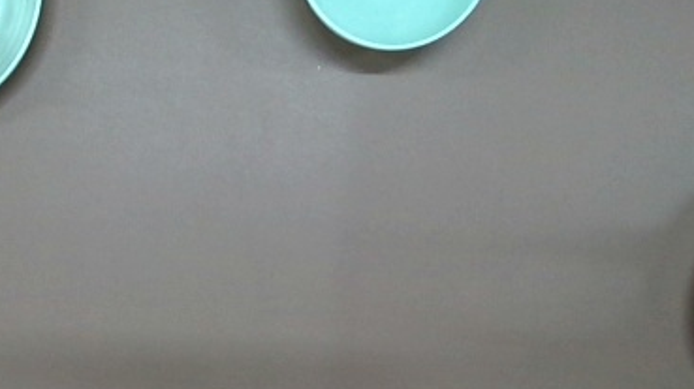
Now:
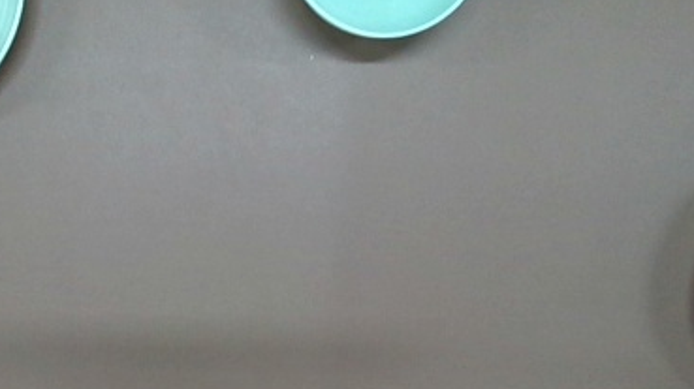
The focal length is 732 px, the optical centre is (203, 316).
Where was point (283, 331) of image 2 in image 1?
[285, 334]
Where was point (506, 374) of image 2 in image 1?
[504, 381]
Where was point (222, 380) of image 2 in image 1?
[225, 381]
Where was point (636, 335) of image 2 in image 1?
[632, 345]
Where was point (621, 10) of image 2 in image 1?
[620, 28]
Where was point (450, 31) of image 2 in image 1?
[453, 44]
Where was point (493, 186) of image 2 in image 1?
[494, 197]
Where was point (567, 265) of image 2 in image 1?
[564, 276]
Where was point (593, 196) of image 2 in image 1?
[591, 208]
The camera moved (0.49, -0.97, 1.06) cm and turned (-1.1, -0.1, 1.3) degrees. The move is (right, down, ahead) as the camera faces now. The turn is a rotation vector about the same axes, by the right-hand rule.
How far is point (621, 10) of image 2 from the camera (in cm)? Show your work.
In image 1: (620, 28)
Lens distortion: small
Corrected for the turn = (620, 28) rotated by (1.1, 0.1, -1.3) degrees = (618, 2)
Disparity in y = 2 - 10 = -8 px, too small to triangulate
Depth ≈ 52.2 cm
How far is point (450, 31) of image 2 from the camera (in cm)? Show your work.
In image 1: (453, 44)
Lens distortion: small
Corrected for the turn = (453, 44) rotated by (1.1, 0.1, -1.3) degrees = (450, 22)
Disparity in y = 22 - 31 = -9 px, too small to triangulate
Depth ≈ 52.6 cm
